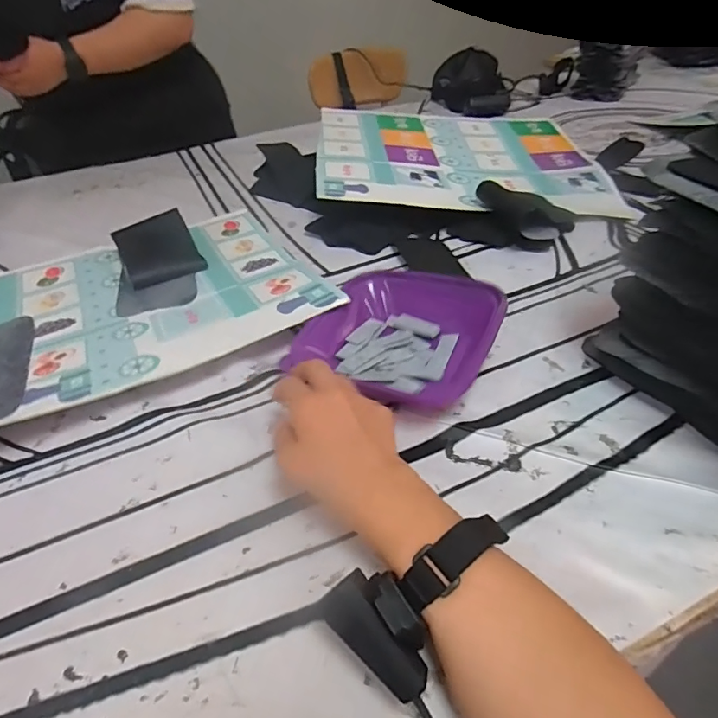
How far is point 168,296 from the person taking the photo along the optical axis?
24.01 inches

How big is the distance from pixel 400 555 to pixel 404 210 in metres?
0.53

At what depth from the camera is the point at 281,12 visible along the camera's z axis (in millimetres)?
1433

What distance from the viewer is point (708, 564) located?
0.33m

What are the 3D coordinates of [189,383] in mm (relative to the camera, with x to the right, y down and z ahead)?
(-173, 25, 495)

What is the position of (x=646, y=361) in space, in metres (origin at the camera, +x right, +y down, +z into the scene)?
(0.245, 0.002, 0.412)

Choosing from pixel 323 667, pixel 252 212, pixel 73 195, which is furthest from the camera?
pixel 73 195

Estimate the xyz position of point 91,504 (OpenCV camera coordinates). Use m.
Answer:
(-0.220, 0.120, 0.397)

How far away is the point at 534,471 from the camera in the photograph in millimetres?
389

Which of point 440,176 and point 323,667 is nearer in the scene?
point 323,667

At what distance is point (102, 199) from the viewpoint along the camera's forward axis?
3.003ft

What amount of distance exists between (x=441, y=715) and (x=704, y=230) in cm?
35.8

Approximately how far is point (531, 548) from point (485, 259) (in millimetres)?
408

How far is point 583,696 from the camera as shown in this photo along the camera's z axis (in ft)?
0.76

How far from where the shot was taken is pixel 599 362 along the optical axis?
476 millimetres

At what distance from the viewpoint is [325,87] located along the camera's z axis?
154.8cm

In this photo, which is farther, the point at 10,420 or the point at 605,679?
the point at 10,420

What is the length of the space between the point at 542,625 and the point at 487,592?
3.1 cm

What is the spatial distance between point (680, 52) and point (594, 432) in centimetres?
143.7

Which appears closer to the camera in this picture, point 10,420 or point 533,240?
point 10,420

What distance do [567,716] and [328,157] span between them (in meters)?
0.72

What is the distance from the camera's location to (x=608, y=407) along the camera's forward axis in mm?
433

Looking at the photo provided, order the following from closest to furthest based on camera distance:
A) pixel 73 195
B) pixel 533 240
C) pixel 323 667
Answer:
pixel 323 667 < pixel 533 240 < pixel 73 195
